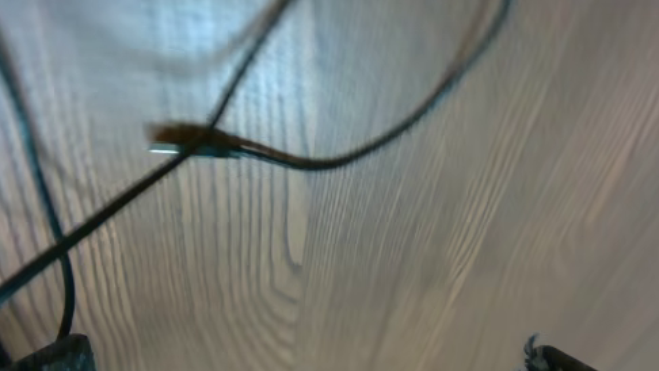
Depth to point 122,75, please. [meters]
0.209

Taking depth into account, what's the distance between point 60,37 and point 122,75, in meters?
0.029

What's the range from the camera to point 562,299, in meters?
0.489

